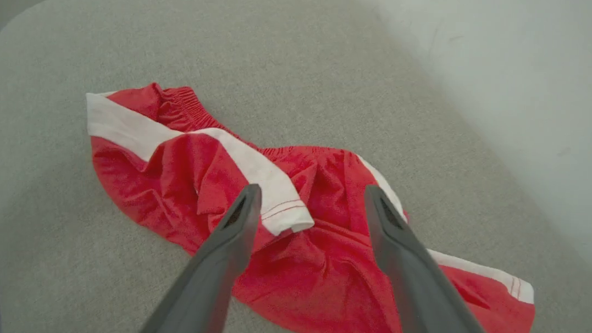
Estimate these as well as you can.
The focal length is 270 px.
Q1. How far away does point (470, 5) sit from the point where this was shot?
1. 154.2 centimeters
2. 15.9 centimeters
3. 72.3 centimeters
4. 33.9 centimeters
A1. 4

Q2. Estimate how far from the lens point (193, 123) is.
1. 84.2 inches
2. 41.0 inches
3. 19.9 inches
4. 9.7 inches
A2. 4

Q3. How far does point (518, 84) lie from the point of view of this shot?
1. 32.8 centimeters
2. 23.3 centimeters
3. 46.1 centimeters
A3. 1

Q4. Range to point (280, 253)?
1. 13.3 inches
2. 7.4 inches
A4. 2

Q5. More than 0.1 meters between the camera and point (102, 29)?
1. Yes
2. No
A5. 1

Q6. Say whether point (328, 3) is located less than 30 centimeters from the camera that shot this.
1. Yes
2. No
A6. 2

